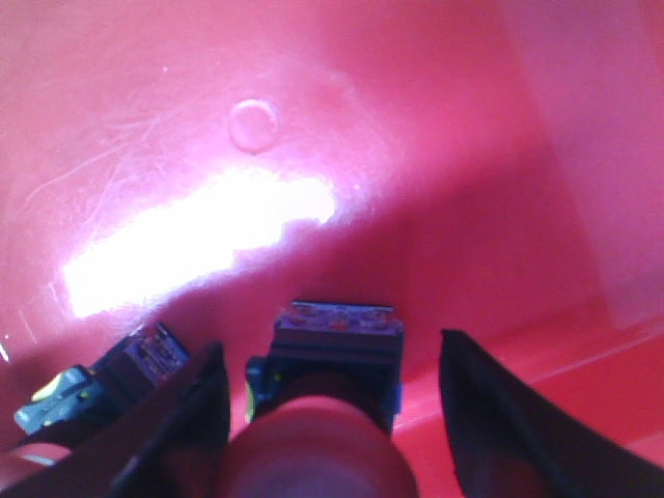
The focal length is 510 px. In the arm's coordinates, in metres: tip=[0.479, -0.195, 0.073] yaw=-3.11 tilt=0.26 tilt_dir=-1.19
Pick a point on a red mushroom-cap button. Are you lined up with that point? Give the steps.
Red mushroom-cap button: at (316, 440)
Where the gripper would land: (341, 377)
Error right in the picture: about -0.002 m
Error up in the picture: about 0.002 m
Picture right, in the arm's axes = (cos(yaw), sin(yaw)) = (cos(-3.11), sin(-3.11)) = (-1.000, -0.032)
Picture up, in the arm's axes = (-sin(yaw), cos(yaw)) = (0.032, -1.000)
Move = error right * picture right + error up * picture up = -0.002 * (-1.000, -0.032) + 0.002 * (0.032, -1.000) = (0.002, -0.002) m
Goal = tip + move = (0.479, -0.195) + (0.002, -0.002) = (0.481, -0.197) m
Distance to move = sqrt(0.002^2 + (-0.002)^2) = 0.003 m
Lined up (within 0.02 m)? 0.003 < 0.02, so yes
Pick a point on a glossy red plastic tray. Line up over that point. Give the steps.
Glossy red plastic tray: at (414, 136)
Where the gripper would land: (341, 377)
Error right in the picture: about 0.020 m
Error up in the picture: about 0.056 m
Picture right, in the arm's axes = (cos(yaw), sin(yaw)) = (cos(-3.11), sin(-3.11)) = (-1.000, -0.032)
Picture up, in the arm's axes = (-sin(yaw), cos(yaw)) = (0.032, -1.000)
Move = error right * picture right + error up * picture up = 0.020 * (-1.000, -0.032) + 0.056 * (0.032, -1.000) = (-0.018, -0.057) m
Goal = tip + move = (0.479, -0.195) + (-0.018, -0.057) = (0.461, -0.252) m
Distance to move = sqrt((-0.018)^2 + (-0.057)^2) = 0.060 m
Lined up to begin with (within 0.02 m)? 0.060 >= 0.02, so no
